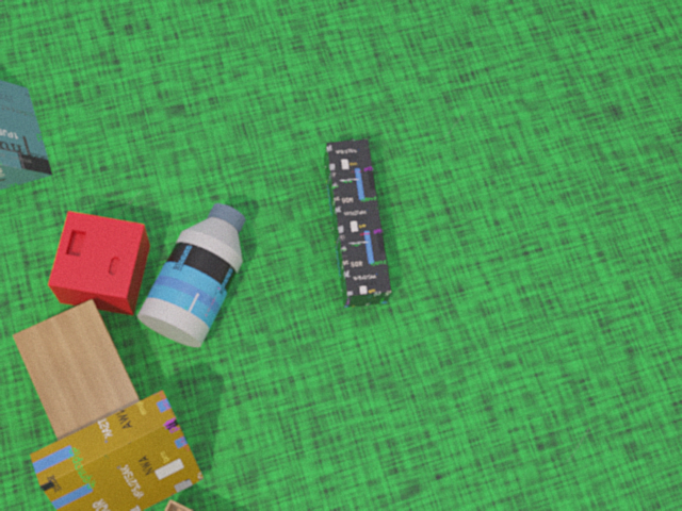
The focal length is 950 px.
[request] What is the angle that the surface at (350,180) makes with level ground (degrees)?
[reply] 0
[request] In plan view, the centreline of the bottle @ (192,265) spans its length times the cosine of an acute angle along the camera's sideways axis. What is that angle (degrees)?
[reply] 67
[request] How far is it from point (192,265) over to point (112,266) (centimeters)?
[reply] 7
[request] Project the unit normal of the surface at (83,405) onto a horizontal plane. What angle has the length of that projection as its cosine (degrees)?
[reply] 90
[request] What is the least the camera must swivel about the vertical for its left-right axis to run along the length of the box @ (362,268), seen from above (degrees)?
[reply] 83
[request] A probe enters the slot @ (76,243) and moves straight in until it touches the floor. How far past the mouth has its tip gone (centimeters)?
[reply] 1
